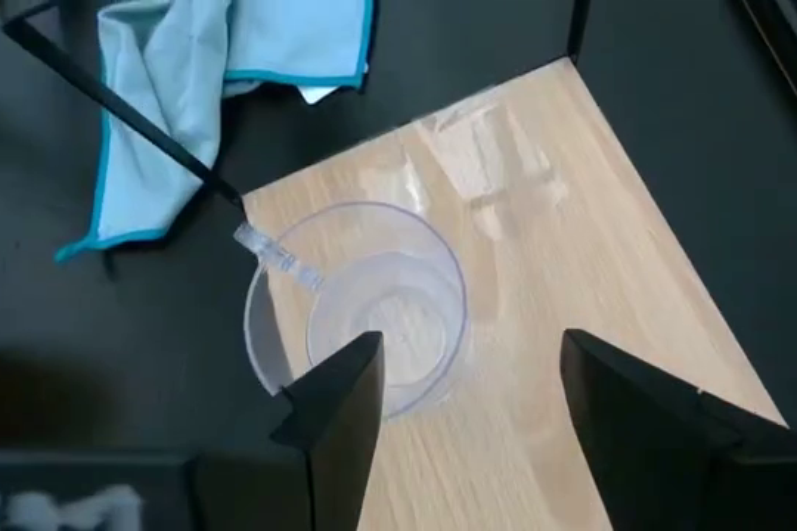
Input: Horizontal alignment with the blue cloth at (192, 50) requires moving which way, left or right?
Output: Left
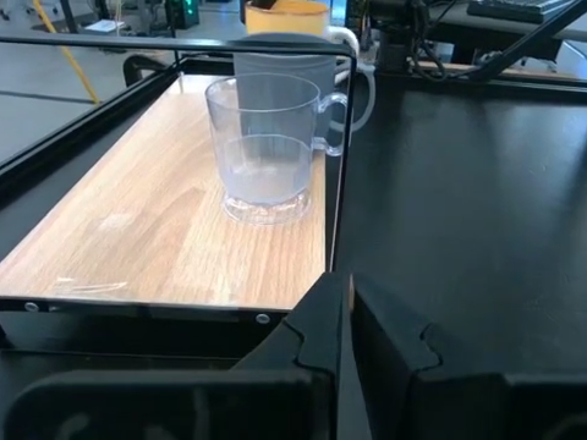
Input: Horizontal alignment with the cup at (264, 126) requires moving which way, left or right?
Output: Left
